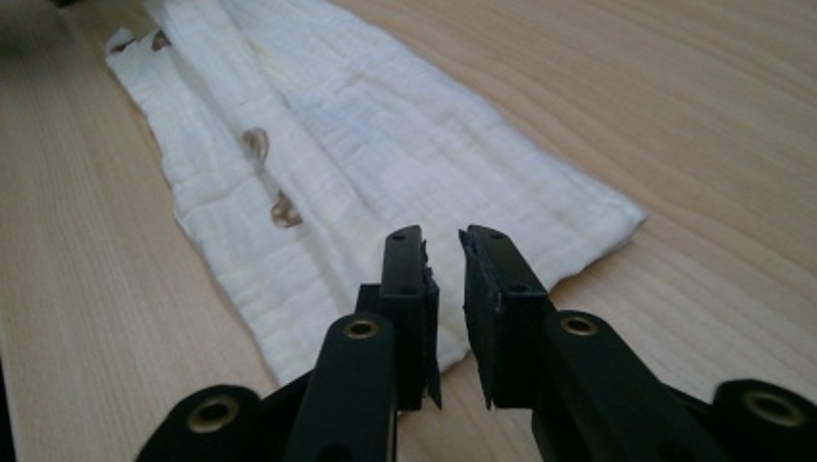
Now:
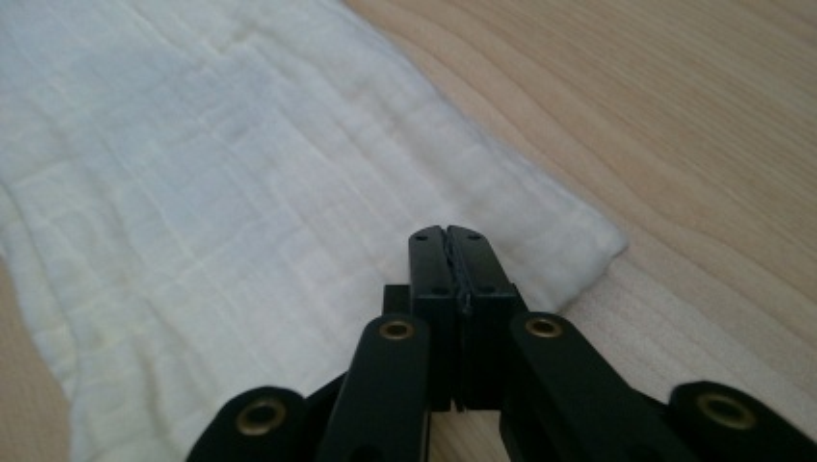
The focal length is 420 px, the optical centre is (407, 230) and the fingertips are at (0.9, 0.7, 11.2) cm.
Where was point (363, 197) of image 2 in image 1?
[451, 188]
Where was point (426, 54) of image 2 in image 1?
[487, 95]
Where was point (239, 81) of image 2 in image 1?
[351, 114]
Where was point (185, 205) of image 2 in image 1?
[318, 195]
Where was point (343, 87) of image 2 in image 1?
[433, 116]
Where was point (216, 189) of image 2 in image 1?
[343, 185]
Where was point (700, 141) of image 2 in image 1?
[693, 151]
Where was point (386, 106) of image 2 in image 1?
[466, 128]
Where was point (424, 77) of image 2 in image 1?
[493, 109]
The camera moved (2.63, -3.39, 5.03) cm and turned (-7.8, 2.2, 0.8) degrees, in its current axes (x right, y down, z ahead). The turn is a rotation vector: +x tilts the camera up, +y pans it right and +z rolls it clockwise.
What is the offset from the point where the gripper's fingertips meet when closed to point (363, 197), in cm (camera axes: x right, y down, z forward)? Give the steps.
In image 1: (451, 188)
Lens distortion: small
With the camera's turn undone = (451, 188) rotated by (7.8, -2.2, -0.8) degrees = (435, 129)
Parallax in x = 435 − 363 = 72 px
Pixels from centre = 435 − 407 = 28 px
Depth = (focal length × move right − pixels from centre × move ahead) ÷ parallax = (420 × 2.63 − 28 × 5.03) ÷ 72 = (1104.6 − 140.84) ÷ 72 = 963.76 ÷ 72 = 13.4 cm
Right of the camera = (x − centre x) × depth ÷ focal length = (363 − 407) × 13.4 ÷ 420 = -1.4 cm
Down from the camera = (y − centre y) × depth ÷ focal length = (197 − 230) × 13.4 ÷ 420 = -1.1 cm
Offset = (right, down, depth) − fingertips = (-1.4, -1.1, 13.4) − (0.9, 0.7, 11.2) = (-2.3, -1.8, 2.2) cm
Is that point where the fingertips would close? no
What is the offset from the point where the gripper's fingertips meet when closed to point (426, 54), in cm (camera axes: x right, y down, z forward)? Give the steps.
In image 1: (487, 95)
Lens distortion: small
With the camera's turn undone = (487, 95) rotated by (7.8, -2.2, -0.8) degrees = (472, 29)
Parallax in x = 472 − 426 = 46 px
Pixels from centre = 472 − 407 = 65 px
Depth = (focal length × move right − pixels from centre × move ahead) ÷ parallax = (420 × 2.63 − 65 × 5.03) ÷ 46 = (1104.6 − 326.95) ÷ 46 = 777.65 ÷ 46 = 16.9 cm
Right of the camera = (x − centre x) × depth ÷ focal length = (426 − 407) × 16.9 ÷ 420 = 0.8 cm
Down from the camera = (y − centre y) × depth ÷ focal length = (54 − 230) × 16.9 ÷ 420 = -7.1 cm
Offset = (right, down, depth) − fingertips = (0.8, -7.1, 16.9) − (0.9, 0.7, 11.2) = (-0.1, -7.8, 5.7) cm
Is that point where the fingertips would close? no
